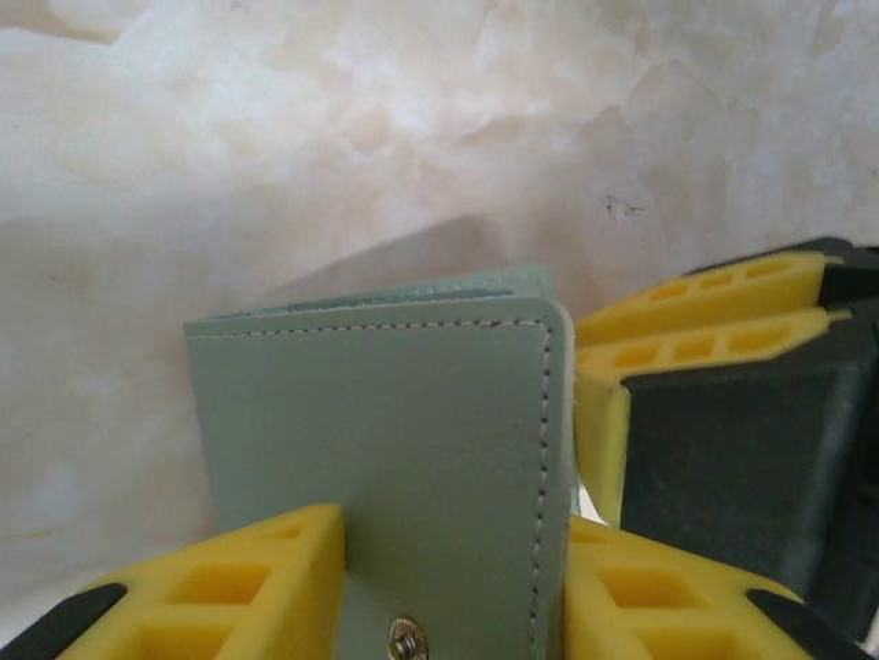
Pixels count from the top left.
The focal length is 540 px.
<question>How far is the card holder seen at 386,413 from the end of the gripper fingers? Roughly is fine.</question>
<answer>around 3 cm</answer>
